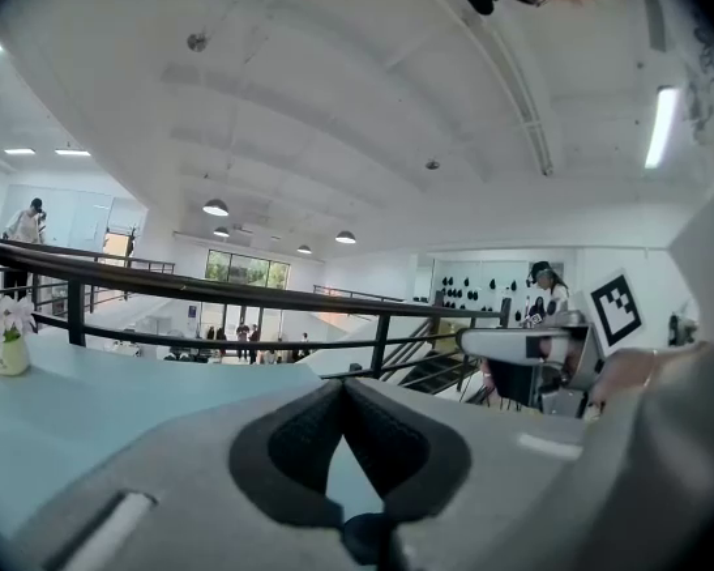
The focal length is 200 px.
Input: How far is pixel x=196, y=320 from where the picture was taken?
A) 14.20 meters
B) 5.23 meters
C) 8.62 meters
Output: B)
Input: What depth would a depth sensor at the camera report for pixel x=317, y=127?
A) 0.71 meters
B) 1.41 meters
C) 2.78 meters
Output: C)
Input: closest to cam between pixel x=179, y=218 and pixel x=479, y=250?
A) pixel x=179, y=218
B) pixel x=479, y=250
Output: B)
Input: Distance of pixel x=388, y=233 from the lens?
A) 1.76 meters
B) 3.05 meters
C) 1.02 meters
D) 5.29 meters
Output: D)
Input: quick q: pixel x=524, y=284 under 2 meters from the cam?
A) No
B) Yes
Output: A)
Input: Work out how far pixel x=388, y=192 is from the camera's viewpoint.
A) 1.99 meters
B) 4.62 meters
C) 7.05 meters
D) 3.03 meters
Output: B)
